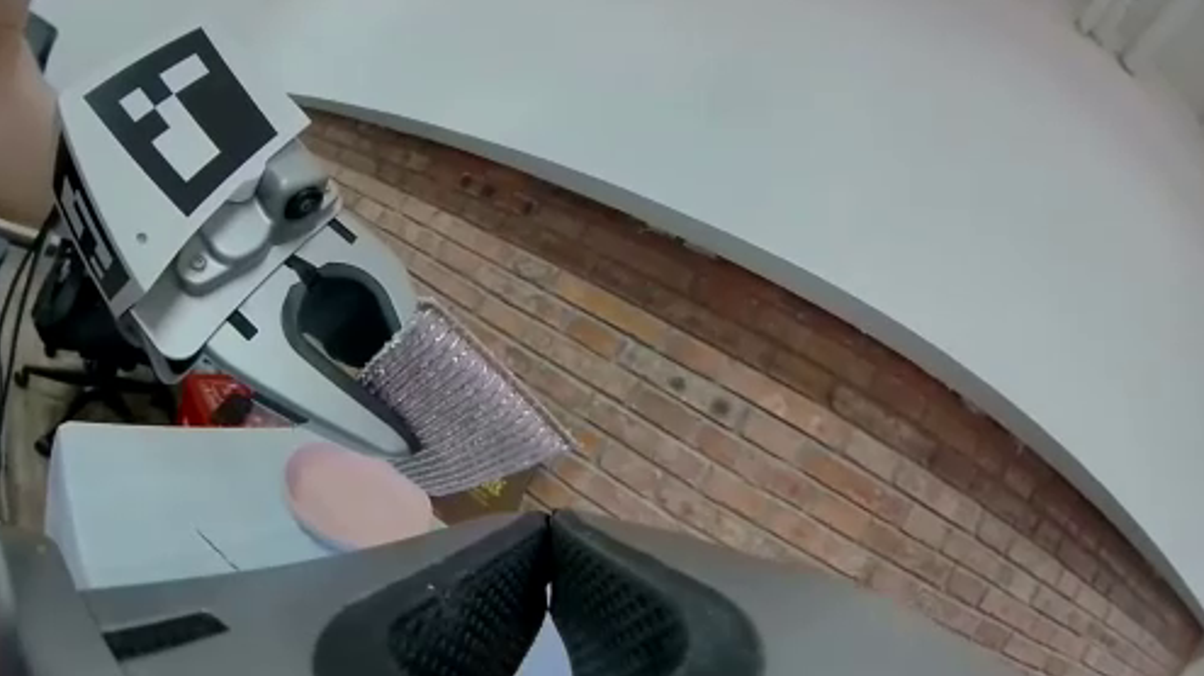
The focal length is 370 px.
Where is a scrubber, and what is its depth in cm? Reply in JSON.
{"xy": [463, 400], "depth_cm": 14.7}
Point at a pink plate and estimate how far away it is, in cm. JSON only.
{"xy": [358, 489], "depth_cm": 55.3}
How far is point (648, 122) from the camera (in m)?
0.57
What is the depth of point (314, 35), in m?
1.01
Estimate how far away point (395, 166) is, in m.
0.94
